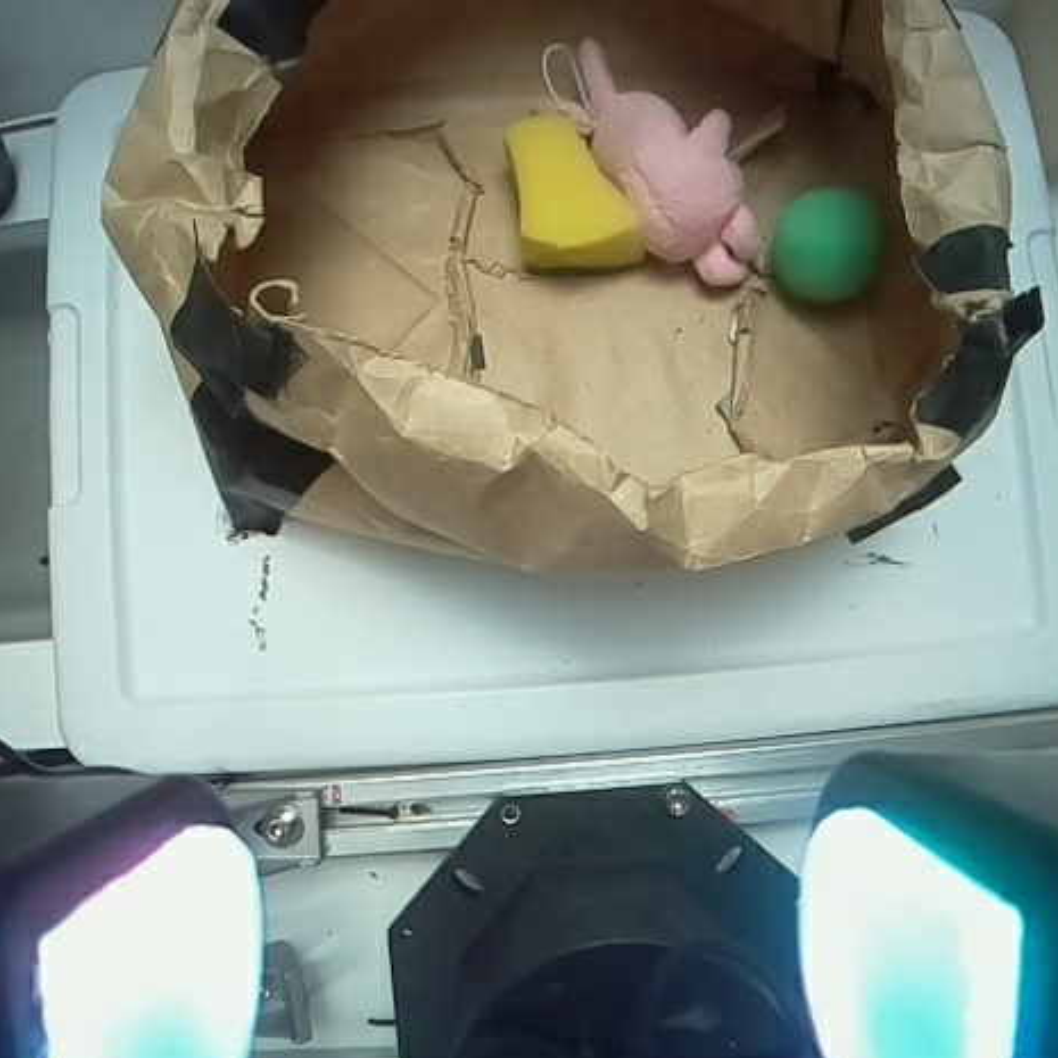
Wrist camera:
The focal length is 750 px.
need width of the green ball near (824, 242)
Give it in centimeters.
~3.8 centimetres

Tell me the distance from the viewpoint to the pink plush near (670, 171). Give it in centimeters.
~26.1 centimetres

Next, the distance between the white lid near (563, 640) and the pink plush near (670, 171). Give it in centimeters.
~17.3 centimetres

